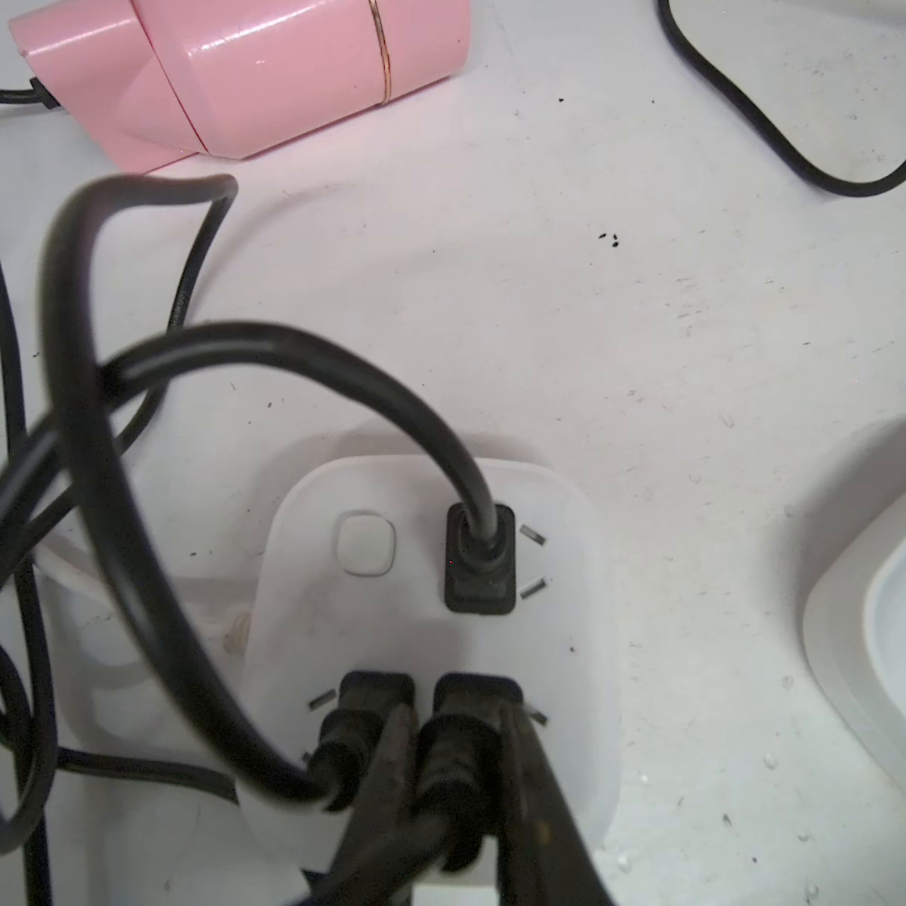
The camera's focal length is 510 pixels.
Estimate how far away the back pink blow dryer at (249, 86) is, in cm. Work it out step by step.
Physical size ≈ 14.0 cm
Edge pixels: (44, 86), (423, 86)
Size in pixels = 423 - 44 = 379 px
Depth = focal length * physical size / size in pixels = 510 * 14.0 / 379 = 18.8 cm
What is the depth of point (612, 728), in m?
0.125
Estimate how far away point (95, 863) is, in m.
0.144
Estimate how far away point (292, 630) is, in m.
0.135
